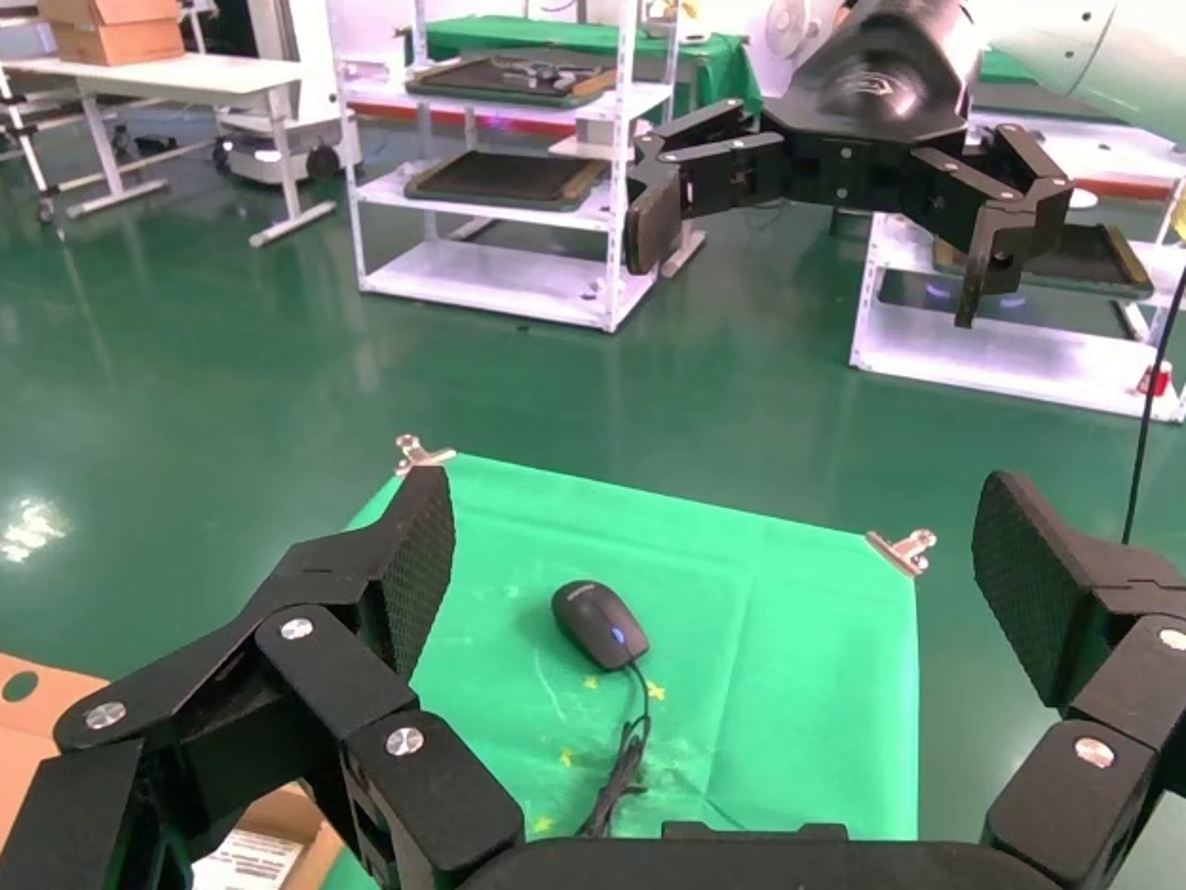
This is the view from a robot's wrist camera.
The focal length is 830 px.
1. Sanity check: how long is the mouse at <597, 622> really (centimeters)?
8.9 centimeters
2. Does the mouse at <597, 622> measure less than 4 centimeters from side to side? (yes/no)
no
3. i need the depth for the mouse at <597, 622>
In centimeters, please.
70.6 centimeters
